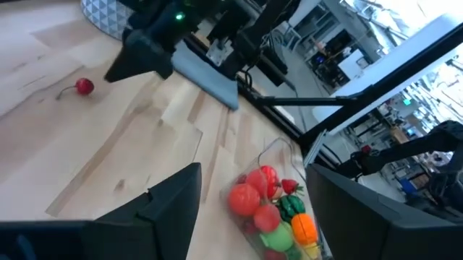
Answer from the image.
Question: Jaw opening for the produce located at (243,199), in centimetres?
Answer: About 5.3 cm

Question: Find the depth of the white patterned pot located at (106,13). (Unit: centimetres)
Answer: About 43.0 cm

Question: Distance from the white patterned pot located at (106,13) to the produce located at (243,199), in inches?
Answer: About 16.5 in

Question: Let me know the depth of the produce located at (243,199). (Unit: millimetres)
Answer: About 388 mm

